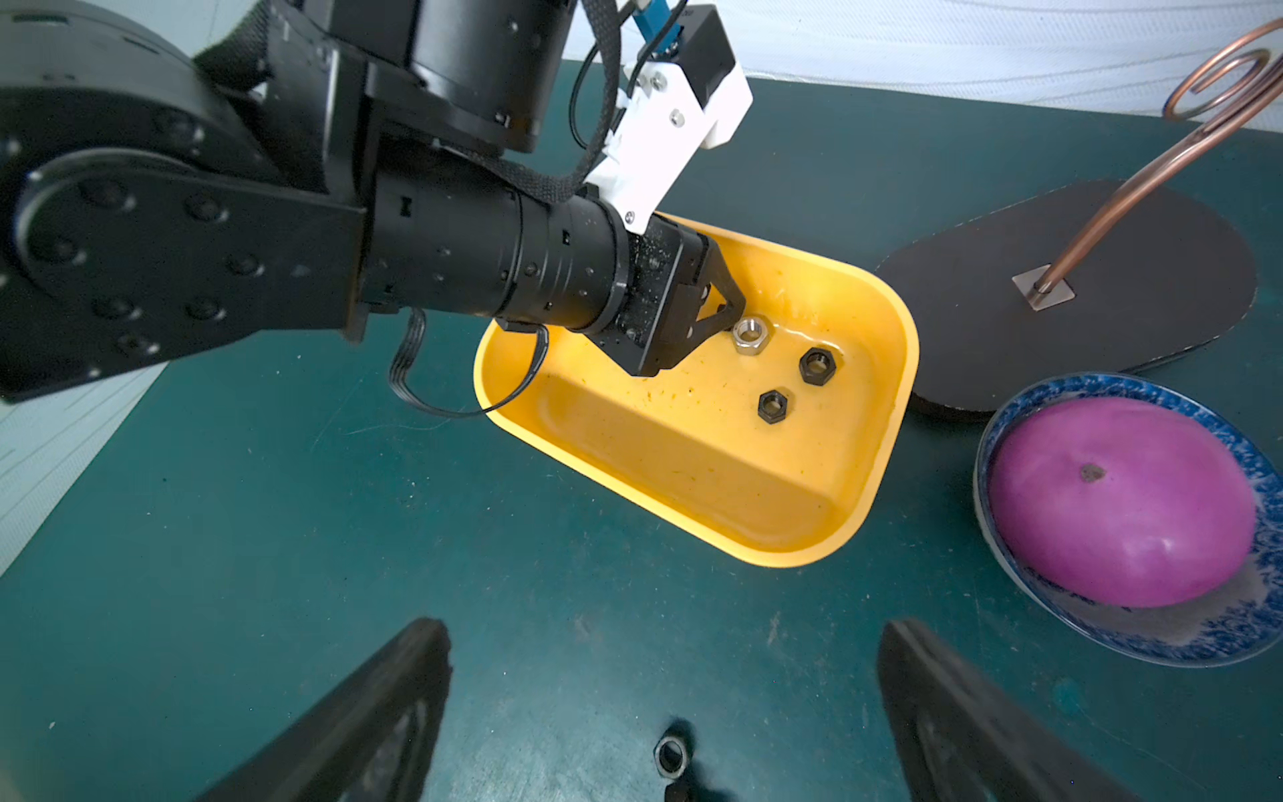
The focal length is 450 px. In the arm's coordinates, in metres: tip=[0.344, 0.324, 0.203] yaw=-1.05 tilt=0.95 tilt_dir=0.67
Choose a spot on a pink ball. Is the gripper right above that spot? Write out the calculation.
Pink ball: at (1118, 500)
Going straight down, the gripper lands at: (719, 644)
Error right in the picture ~ 0.170 m
Error up in the picture ~ 0.050 m
Picture right, in the arm's axes = (cos(yaw), sin(yaw)) = (cos(-1.05), sin(-1.05)) = (0.498, -0.867)
Picture up, in the arm's axes = (-sin(yaw), cos(yaw)) = (0.867, 0.498)
Move = error right * picture right + error up * picture up = 0.170 * (0.498, -0.867) + 0.050 * (0.867, 0.498) = (0.128, -0.122) m
New position = tip + move = (0.344, 0.324) + (0.128, -0.122) = (0.472, 0.202) m
Distance to move = sqrt(0.128**2 + (-0.122)**2) = 0.177 m
Lined up (within 0.02 m)? 0.177 >= 0.02, so no
